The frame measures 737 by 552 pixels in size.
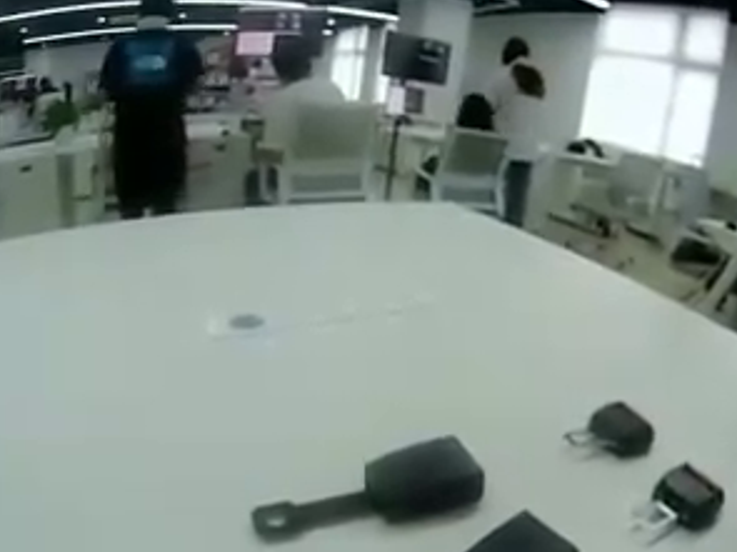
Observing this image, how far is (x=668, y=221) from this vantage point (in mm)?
3634

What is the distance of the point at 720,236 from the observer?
1886mm

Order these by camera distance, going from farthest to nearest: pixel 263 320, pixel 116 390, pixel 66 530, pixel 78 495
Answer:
pixel 263 320 > pixel 116 390 > pixel 78 495 > pixel 66 530

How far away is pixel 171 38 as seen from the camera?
2.605 m

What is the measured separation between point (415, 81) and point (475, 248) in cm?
362.8

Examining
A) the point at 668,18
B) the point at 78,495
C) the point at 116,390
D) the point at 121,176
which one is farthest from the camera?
the point at 668,18

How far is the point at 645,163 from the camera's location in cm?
390.6

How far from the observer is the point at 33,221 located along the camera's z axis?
2730 mm

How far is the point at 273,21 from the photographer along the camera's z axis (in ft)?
11.981

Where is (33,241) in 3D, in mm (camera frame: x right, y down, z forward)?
(-652, -91, 881)

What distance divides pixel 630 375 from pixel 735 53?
4.694 meters

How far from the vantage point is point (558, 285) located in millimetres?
815

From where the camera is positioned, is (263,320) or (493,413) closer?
(493,413)

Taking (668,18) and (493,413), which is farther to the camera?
(668,18)

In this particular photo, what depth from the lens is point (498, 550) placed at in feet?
0.872

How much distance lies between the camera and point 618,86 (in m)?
4.695

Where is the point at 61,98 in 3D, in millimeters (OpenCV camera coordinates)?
(-2247, -1361, 3245)

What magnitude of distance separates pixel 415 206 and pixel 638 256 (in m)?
2.933

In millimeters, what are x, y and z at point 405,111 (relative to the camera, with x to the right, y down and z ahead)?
(298, -1440, 4436)

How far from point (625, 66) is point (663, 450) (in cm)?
530.7

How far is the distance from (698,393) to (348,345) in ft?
1.327

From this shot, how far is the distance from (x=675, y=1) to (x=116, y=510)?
564.6 cm

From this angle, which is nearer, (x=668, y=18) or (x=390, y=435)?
(x=390, y=435)
